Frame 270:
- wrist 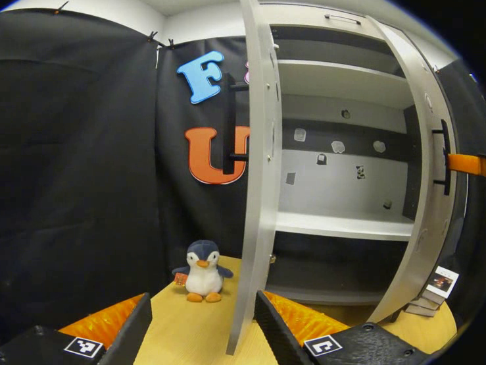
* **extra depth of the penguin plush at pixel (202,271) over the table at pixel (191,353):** 28.0 centimeters
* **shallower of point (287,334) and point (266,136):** point (287,334)
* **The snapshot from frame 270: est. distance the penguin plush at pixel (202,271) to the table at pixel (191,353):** 30.7 centimeters
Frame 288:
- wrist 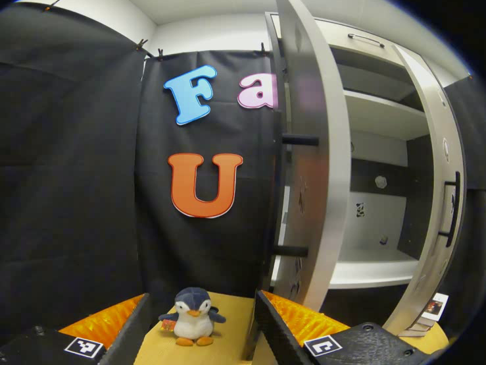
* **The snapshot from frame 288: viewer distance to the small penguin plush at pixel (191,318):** 45.9 centimeters
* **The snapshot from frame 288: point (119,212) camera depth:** 76.6 centimeters
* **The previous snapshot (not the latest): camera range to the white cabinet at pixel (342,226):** 46.6 centimeters
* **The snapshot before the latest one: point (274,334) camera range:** 9.2 centimeters
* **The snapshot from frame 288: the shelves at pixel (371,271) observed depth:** 40.6 centimeters
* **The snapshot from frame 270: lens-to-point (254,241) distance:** 20.5 centimeters
